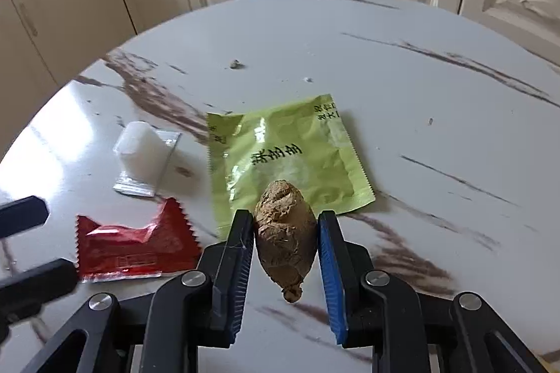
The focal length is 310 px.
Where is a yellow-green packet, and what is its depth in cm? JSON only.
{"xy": [300, 144], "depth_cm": 17.4}
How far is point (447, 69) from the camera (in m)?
0.219
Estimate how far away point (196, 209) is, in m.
0.161
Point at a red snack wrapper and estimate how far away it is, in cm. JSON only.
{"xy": [111, 253], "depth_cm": 12.9}
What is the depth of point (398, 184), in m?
0.161
